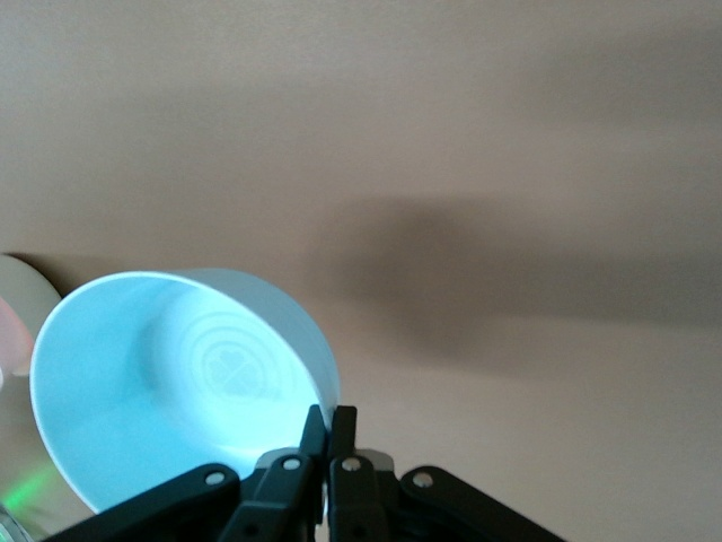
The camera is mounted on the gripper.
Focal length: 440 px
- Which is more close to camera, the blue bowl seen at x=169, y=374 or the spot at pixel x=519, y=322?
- The blue bowl seen at x=169, y=374, by the look of it.
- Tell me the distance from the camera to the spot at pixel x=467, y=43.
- About 0.205 m from the camera.
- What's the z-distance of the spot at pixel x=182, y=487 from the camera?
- The depth is 0.106 m.
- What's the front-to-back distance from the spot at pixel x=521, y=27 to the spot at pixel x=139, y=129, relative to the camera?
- Roughly 0.091 m.
